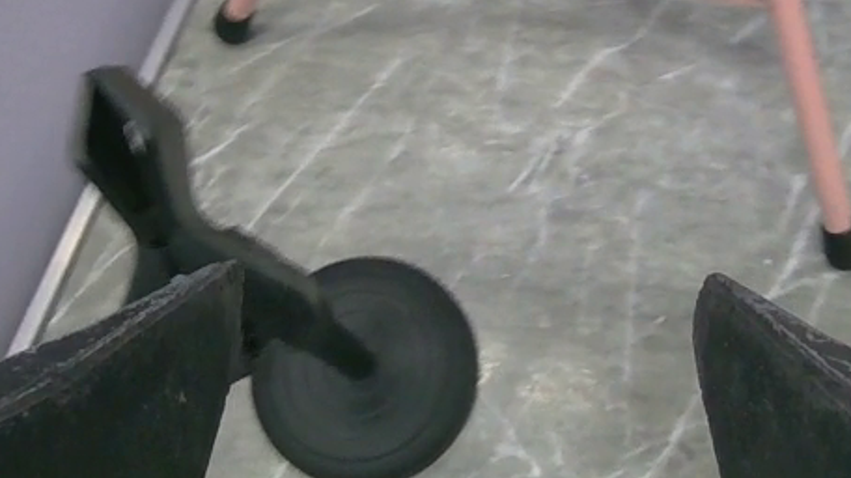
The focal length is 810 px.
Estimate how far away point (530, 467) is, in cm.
37.3
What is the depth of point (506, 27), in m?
0.461
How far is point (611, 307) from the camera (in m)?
0.398
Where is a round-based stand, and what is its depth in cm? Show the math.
Position in the image: (361, 430)
Edges: (305, 474), (435, 282)
Span in the image = sqrt((435 - 305)^2 + (474 - 282)^2) = 232 px
Actual span: about 10.7 cm
Depth = focal length * actual span / span in the image = 810 * 10.7 / 232 = 37.4 cm
